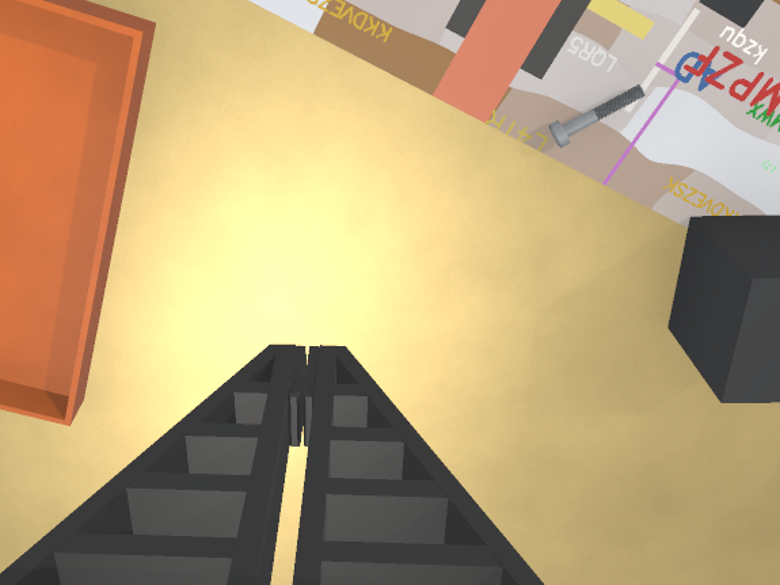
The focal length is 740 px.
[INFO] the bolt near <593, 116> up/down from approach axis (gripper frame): Up by 0.017 m
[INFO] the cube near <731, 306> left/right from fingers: Right by 0.137 m
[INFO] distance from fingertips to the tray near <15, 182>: 0.180 m
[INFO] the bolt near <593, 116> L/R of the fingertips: Right
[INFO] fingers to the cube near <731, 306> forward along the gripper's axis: 0.099 m
